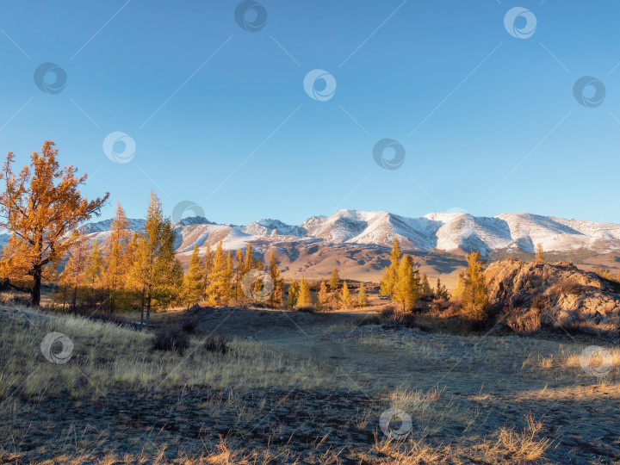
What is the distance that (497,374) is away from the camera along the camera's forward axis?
1167 cm

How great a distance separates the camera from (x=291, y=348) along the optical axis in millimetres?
18407

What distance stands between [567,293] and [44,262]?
30245 millimetres

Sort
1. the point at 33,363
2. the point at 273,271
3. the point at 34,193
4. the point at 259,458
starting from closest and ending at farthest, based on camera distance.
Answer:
1. the point at 259,458
2. the point at 33,363
3. the point at 34,193
4. the point at 273,271

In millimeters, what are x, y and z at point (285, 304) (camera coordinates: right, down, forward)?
(-5129, 15029, 73813)

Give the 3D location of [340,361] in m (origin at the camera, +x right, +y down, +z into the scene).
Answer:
(1.24, 5.25, 14.45)

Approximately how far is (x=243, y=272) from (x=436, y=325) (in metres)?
34.2

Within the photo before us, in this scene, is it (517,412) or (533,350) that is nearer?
(517,412)

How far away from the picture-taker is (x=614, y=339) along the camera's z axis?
19458 millimetres

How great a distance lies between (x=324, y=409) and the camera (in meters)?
6.61

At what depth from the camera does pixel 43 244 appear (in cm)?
1765

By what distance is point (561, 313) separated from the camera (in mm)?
22042

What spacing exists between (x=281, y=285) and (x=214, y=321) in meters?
29.1

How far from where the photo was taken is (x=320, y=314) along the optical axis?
3838cm

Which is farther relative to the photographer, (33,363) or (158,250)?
(158,250)

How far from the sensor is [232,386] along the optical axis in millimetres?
7979

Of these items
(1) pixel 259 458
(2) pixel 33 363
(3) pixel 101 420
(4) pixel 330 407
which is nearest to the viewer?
(1) pixel 259 458

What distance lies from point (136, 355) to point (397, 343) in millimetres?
13886

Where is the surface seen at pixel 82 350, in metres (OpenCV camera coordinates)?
(-6.57, 3.40, 10.17)

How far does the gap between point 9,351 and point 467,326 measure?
1015 inches

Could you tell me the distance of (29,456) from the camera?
4005mm

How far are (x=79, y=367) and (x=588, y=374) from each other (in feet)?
47.0

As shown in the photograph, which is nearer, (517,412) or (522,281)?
(517,412)
